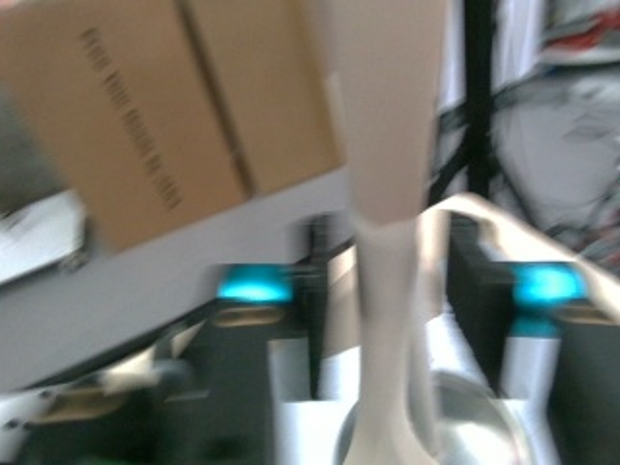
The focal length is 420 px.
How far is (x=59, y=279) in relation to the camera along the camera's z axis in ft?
6.178

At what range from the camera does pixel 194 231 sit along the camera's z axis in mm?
1931

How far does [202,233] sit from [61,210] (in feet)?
2.660

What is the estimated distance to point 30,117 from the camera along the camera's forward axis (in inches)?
59.42

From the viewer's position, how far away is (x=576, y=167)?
162.2cm

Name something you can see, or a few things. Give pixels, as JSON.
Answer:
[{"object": "pale handle", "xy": [388, 291]}]

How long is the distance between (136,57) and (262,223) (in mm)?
777

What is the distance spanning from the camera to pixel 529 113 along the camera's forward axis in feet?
6.750

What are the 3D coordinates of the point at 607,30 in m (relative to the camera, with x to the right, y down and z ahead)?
(1.665, -1.136, 2.199)

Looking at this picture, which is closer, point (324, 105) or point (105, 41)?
point (105, 41)

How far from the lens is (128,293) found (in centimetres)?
170.2

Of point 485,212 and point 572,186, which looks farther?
point 572,186

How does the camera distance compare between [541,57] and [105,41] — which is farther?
[541,57]

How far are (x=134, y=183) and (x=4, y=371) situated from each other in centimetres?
78.9

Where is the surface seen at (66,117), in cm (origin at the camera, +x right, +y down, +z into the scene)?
(-85.0, -40.6, 154.8)

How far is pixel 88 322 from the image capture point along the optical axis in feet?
5.327

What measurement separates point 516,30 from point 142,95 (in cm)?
176.2

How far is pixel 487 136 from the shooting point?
4.220ft
